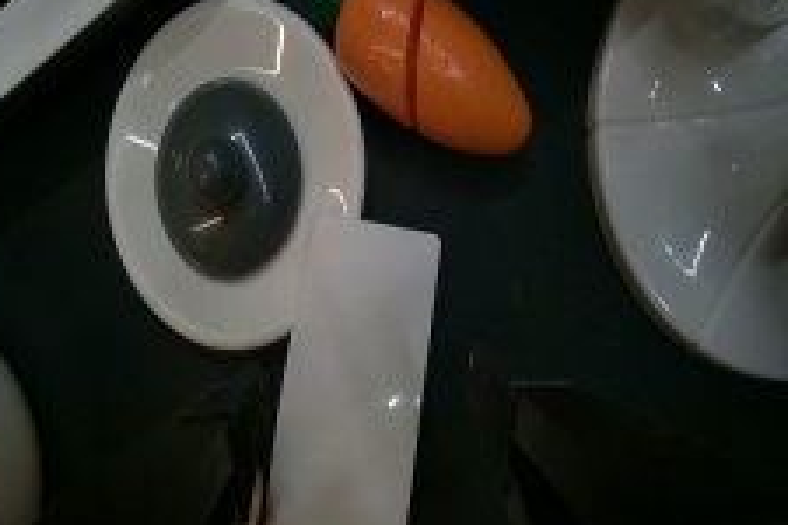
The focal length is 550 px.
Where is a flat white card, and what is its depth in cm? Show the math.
Location: (355, 414)
Edge pixels: (282, 397), (418, 414)
Span in the image = √((418 - 282)² + (414 - 397)²) = 137 px
Real span ≈ 5.2 cm
Distance from the camera = focal length × real span / span in the image = 550 × 5.2 / 137 = 20.9 cm
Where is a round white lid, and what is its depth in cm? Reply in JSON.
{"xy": [232, 173], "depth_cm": 20.3}
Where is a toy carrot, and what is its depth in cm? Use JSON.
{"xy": [436, 54], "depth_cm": 18.6}
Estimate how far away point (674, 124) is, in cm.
19.5
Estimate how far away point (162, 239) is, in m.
0.220
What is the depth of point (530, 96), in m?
0.213
